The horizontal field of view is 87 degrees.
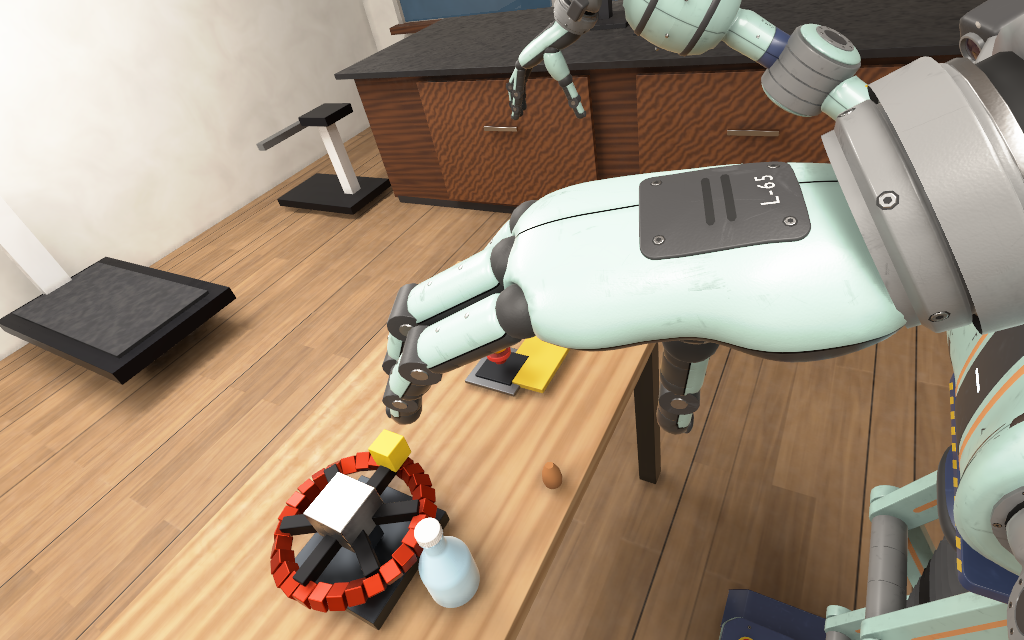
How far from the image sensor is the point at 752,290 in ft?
0.424

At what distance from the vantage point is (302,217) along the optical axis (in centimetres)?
417.2

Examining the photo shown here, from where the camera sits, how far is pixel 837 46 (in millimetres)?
676

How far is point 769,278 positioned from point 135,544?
8.691 feet

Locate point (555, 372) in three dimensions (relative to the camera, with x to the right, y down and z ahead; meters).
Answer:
(0.103, 0.125, 1.290)

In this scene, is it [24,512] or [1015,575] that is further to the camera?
[24,512]

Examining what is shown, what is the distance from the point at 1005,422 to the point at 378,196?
4.176 m

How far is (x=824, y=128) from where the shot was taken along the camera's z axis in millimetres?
2355

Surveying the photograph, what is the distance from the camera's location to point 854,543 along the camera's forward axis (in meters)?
1.624

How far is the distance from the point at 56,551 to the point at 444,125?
2793 millimetres

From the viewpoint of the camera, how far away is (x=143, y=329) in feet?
9.146

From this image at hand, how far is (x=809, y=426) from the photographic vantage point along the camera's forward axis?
1957 millimetres

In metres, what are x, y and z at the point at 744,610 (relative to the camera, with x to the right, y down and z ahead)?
(0.610, 0.762, 1.423)

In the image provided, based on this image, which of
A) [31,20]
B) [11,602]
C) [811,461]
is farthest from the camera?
[31,20]

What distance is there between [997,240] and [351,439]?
1282 millimetres

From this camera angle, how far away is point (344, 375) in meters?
2.650

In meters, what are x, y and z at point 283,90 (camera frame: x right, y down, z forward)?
(-1.974, -1.983, 4.688)

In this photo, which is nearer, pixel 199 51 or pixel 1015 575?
pixel 1015 575

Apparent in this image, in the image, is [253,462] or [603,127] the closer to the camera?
[253,462]

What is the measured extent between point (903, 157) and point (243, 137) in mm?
5120

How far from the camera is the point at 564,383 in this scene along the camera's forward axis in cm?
127.2

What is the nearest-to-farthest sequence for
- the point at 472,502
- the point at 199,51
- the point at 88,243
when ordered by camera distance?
1. the point at 472,502
2. the point at 88,243
3. the point at 199,51

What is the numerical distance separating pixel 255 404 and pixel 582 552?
1.726 meters
